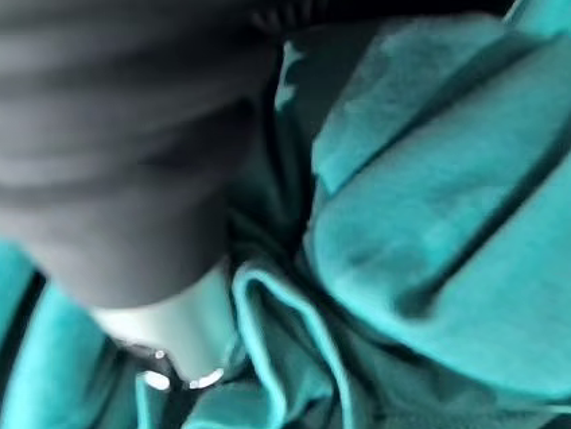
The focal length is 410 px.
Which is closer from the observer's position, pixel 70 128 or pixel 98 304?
pixel 70 128

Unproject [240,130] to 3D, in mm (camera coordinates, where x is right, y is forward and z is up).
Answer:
(-9, 82, 17)

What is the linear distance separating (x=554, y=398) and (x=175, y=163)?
0.327 feet

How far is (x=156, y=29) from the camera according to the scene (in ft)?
0.196

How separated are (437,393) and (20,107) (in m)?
0.100

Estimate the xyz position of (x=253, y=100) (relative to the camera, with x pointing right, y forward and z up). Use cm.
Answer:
(-0.7, 8.6, 2.4)

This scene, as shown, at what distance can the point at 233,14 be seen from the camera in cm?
6.6

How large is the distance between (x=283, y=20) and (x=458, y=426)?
104mm

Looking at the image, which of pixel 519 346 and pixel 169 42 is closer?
pixel 169 42

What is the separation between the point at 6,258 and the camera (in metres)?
0.098

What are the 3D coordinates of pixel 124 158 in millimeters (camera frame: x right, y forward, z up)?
(-28, 71, 10)

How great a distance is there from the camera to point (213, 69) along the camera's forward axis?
6.8 cm

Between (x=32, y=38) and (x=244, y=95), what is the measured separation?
0.034m

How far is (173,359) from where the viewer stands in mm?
95

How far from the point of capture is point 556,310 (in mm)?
90

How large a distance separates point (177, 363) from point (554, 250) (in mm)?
89

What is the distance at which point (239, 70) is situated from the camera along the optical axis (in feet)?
0.233

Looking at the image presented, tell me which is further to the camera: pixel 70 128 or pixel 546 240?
pixel 546 240

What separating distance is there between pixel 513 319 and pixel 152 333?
0.080 metres

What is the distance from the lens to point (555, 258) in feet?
0.292

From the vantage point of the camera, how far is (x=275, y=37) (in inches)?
3.45
